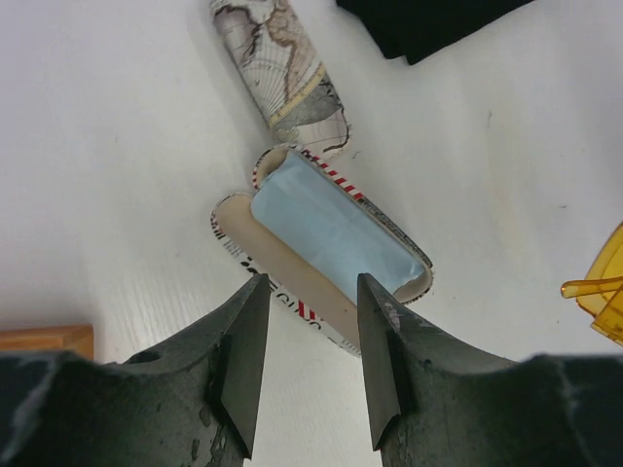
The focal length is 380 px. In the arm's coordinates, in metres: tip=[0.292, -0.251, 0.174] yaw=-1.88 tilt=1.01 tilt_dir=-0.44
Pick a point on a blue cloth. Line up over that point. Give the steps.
Blue cloth: at (299, 204)
Spot straight below the gripper: (281, 280)
Gap right in the picture ~ 0.016 m
Gap up in the picture ~ 0.056 m
Picture right, in the arm's axes = (cos(yaw), sin(yaw)) = (cos(-1.88), sin(-1.88)) = (-0.304, -0.953)
Picture up, in the arm's axes = (-sin(yaw), cos(yaw)) = (0.953, -0.304)
Move = gap right * picture right + gap up * picture up = 0.016 * (-0.304, -0.953) + 0.056 * (0.953, -0.304) = (0.049, -0.032) m
Target = tip + move = (0.292, -0.251) + (0.049, -0.032) = (0.341, -0.283) m
Length of the move = sqrt(0.049**2 + (-0.032)**2) = 0.059 m
Already lined up (within 0.02 m)? 0.059 >= 0.02, so no
